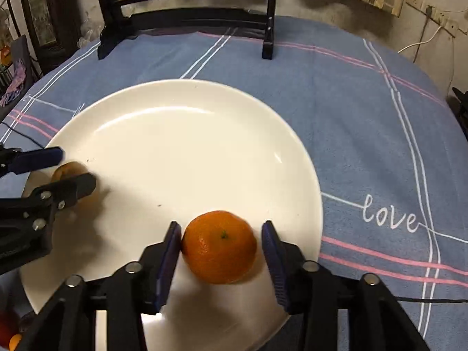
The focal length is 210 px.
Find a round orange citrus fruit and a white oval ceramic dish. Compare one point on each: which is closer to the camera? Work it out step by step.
Round orange citrus fruit: pixel (218, 244), depth ≈ 10.8 cm
White oval ceramic dish: pixel (178, 151), depth ≈ 18.6 cm
Compare the depths: 10.8 < 18.6
Closer: round orange citrus fruit
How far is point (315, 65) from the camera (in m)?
0.27
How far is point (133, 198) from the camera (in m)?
0.16
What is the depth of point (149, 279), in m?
0.07
